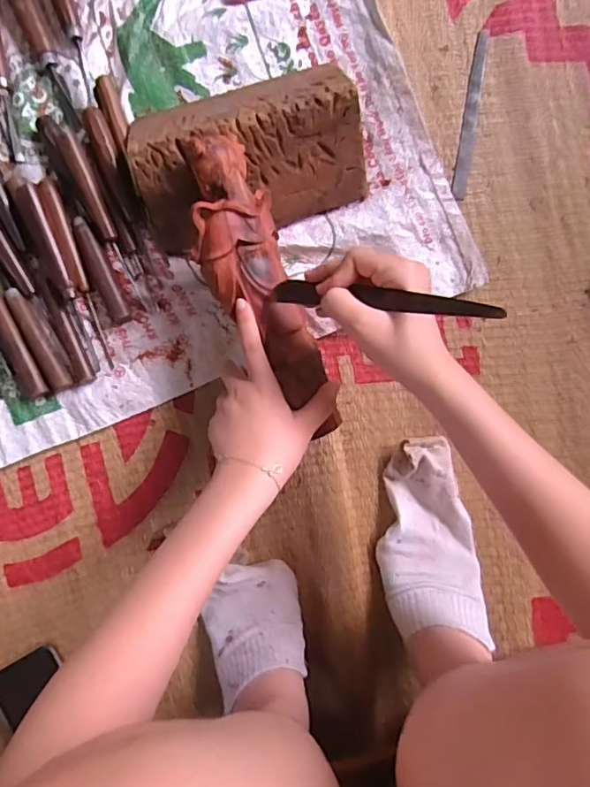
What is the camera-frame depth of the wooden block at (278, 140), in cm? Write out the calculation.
Edge pixels: (136, 190), (361, 123)
True span across the line of sight ≈ 21.5 cm
Span in pixels = sqrt((361 - 136)^2 + (190 - 123)^2) = 235 px
Focal length ≈ 540 px
Depth = focal length * true span / span in pixels = 540 * 21.5 / 235 = 49.4 cm
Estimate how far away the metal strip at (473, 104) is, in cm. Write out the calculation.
Edge pixels: (484, 29), (457, 200)
True span across the line of sight ≈ 17.1 cm
Span in pixels = sqrt((484 - 457)^2 + (200 - 29)^2) = 173 px
Depth = focal length * true span / span in pixels = 540 * 17.1 / 173 = 53.4 cm
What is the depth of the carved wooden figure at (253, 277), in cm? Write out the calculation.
Edge pixels: (201, 135), (293, 409)
True span across the line of sight ≈ 24.8 cm
Span in pixels = sqrt((293 - 201)^2 + (409 - 135)^2) = 289 px
Depth = focal length * true span / span in pixels = 540 * 24.8 / 289 = 46.3 cm
